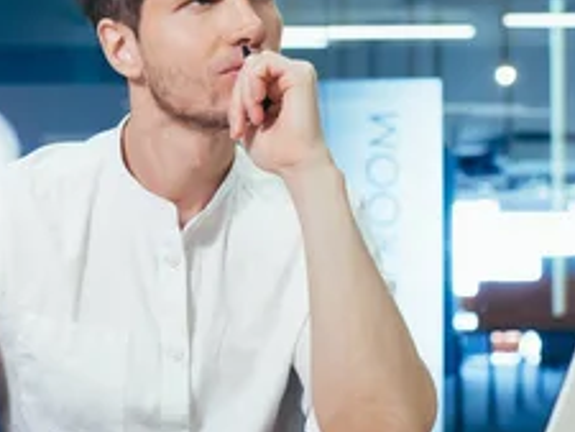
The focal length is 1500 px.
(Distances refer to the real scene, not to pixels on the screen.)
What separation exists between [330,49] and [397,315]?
2.22m

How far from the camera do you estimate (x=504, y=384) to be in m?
3.87

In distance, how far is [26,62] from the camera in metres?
3.84

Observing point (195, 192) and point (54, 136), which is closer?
point (195, 192)

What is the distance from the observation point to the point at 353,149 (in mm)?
3806

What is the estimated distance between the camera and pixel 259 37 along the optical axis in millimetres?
2035

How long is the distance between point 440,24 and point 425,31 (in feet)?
0.15

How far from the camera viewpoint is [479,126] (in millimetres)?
3867

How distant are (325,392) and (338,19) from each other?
2321 millimetres

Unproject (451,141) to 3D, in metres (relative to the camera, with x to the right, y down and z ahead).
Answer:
(0.42, -0.19, 3.85)

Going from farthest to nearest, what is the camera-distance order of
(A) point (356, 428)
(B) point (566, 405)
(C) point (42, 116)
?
(C) point (42, 116)
(A) point (356, 428)
(B) point (566, 405)

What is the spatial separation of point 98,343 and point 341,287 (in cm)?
35

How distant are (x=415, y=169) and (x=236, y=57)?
1.84m

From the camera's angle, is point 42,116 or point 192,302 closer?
point 192,302

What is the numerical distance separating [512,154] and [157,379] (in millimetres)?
2192

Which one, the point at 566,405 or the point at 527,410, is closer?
the point at 566,405

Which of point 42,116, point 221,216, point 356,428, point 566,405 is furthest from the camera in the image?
point 42,116

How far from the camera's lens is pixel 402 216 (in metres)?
3.80

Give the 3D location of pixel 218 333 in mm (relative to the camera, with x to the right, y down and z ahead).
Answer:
(-87, 149, 1896)

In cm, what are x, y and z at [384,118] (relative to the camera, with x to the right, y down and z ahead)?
(25, -25, 383)

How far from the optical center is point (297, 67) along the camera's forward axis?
1850 millimetres

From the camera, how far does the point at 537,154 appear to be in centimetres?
388

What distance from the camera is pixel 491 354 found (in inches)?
152
